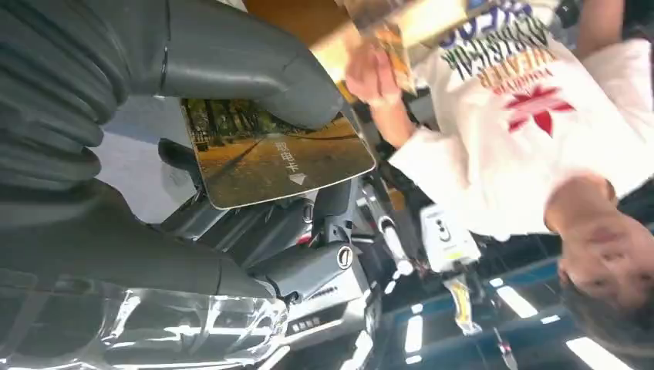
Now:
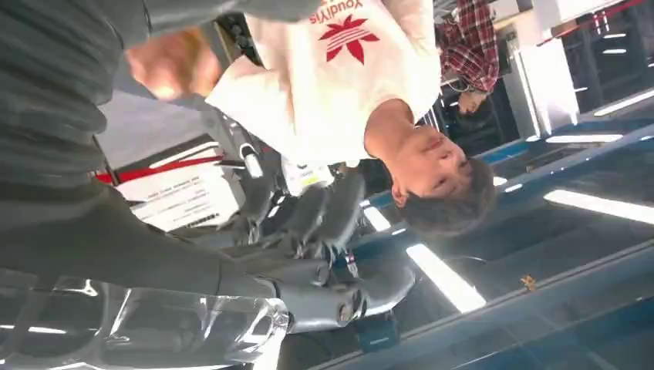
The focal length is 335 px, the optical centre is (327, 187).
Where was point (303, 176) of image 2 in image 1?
[445, 250]
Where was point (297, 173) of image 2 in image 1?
[439, 247]
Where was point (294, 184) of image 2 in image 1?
[436, 259]
